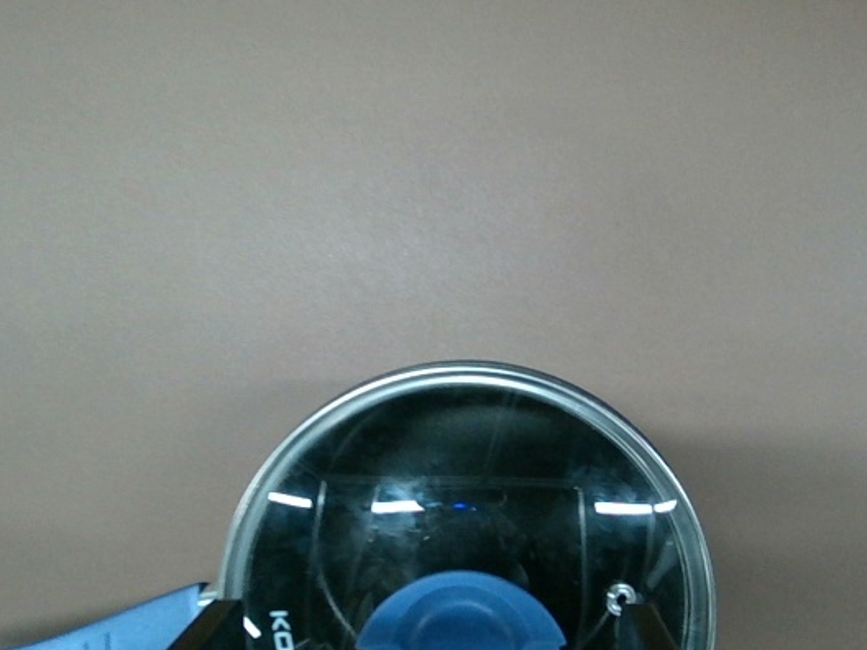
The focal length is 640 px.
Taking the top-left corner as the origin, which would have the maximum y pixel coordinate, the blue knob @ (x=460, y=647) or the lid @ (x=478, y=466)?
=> The blue knob.
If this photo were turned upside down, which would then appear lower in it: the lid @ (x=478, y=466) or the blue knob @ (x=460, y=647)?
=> The lid.
